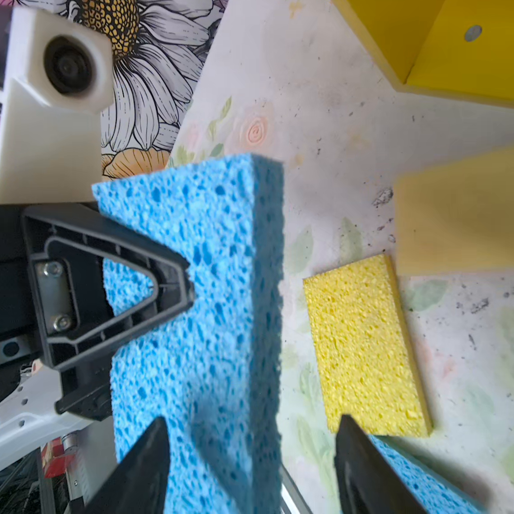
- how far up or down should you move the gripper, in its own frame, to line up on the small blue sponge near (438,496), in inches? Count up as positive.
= -4.8
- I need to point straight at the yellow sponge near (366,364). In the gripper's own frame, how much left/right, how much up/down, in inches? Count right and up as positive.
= (3.6, -3.3)
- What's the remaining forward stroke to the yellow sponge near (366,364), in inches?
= 4.4
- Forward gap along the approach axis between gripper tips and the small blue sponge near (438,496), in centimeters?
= 4.4
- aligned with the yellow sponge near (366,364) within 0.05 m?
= no
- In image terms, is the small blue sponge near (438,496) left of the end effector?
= no
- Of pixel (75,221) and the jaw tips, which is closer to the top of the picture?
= pixel (75,221)
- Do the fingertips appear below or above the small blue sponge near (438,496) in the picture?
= above
